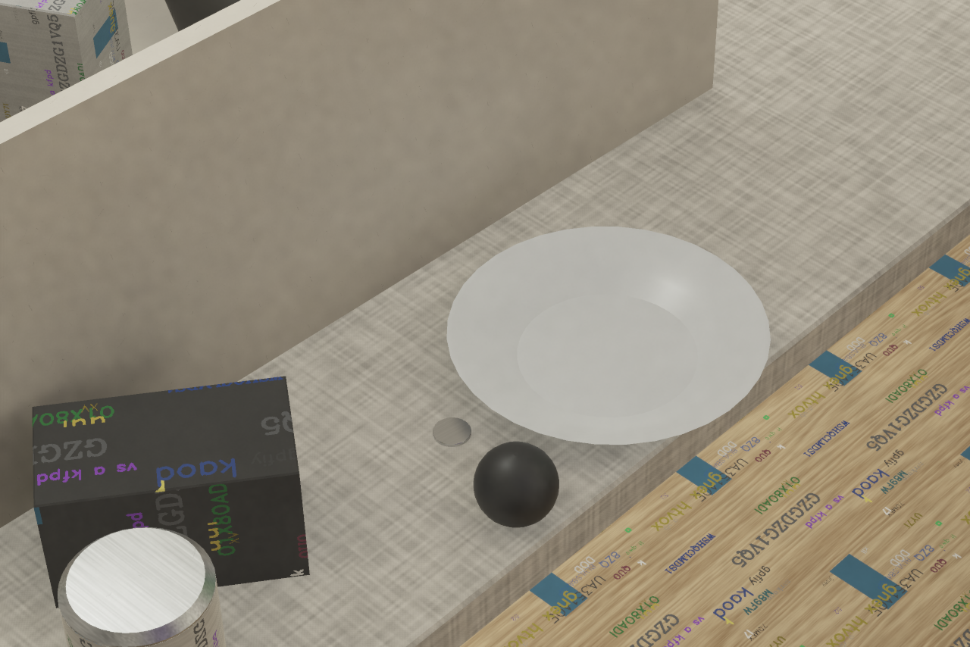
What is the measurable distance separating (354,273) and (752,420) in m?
1.181

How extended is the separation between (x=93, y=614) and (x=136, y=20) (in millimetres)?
618

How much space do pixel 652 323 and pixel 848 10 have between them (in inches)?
13.32

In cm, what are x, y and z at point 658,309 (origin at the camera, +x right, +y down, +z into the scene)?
(9.6, -0.8, 121.9)

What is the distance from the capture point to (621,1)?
1264 mm

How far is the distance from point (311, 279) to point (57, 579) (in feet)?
0.743

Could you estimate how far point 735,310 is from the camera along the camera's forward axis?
1.199 m

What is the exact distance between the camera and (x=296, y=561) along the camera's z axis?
3.530 feet

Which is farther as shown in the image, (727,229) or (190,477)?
(727,229)

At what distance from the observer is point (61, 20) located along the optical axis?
43.34 inches

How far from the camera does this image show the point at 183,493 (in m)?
1.032

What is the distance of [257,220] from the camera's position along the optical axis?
1134mm

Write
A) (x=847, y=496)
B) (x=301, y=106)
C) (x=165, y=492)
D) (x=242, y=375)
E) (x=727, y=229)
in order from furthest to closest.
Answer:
(x=847, y=496) → (x=727, y=229) → (x=242, y=375) → (x=301, y=106) → (x=165, y=492)

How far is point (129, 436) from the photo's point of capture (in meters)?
1.055

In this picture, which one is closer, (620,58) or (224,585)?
(224,585)

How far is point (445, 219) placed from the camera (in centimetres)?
124.8

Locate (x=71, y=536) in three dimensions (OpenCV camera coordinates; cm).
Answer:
(-19.4, 10.0, 103.9)
